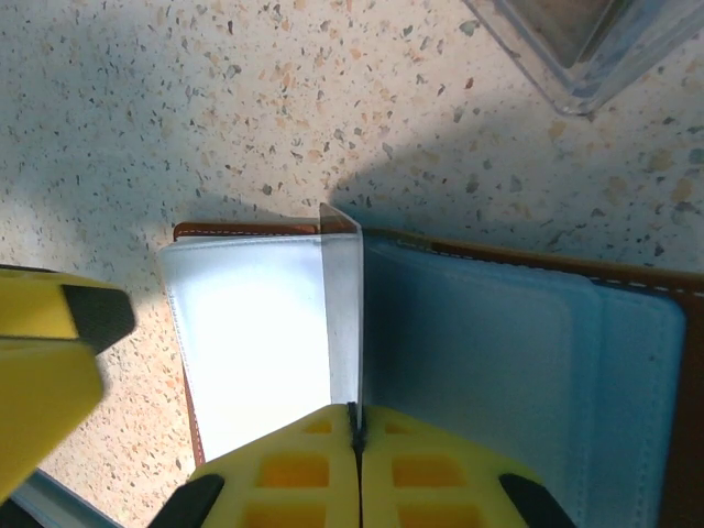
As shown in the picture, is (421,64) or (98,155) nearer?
(421,64)

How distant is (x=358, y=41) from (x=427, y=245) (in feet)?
0.18

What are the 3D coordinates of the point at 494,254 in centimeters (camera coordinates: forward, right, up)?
(10.2, 3.4, 0.3)

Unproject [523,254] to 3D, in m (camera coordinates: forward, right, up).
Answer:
(0.099, 0.039, 0.003)

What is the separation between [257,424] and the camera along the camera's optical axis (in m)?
0.15

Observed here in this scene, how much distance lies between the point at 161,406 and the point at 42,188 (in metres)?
0.12

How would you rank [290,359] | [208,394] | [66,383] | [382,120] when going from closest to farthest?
1. [66,383]
2. [382,120]
3. [290,359]
4. [208,394]

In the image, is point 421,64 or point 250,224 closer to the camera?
point 421,64

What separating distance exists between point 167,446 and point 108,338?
0.07m

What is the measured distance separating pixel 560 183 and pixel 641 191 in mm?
15

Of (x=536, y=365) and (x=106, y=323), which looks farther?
(x=106, y=323)

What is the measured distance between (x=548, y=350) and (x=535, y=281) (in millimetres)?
15

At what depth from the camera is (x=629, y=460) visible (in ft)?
0.29

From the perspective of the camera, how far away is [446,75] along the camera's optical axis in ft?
0.33

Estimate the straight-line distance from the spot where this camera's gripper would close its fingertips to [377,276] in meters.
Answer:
0.04

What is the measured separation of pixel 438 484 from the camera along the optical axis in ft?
0.23

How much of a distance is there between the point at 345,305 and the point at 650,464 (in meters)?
0.07

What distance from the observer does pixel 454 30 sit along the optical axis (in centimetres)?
9.6

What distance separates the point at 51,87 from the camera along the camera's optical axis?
177 millimetres

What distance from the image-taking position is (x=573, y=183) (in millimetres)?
91

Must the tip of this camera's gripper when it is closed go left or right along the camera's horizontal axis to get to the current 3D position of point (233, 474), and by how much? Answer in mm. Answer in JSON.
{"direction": "left", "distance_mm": 19}

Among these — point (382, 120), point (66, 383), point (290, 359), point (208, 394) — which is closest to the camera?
point (66, 383)

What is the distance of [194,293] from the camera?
0.15 meters

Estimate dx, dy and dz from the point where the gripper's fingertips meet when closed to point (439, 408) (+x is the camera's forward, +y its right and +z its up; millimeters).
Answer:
(16, 20, -1)

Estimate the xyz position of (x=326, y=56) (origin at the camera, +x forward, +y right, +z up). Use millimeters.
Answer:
(113, -7, 56)

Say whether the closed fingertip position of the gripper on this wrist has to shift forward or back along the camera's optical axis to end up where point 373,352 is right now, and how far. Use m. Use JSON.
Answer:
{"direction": "forward", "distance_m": 0.026}

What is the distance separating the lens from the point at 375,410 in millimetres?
86
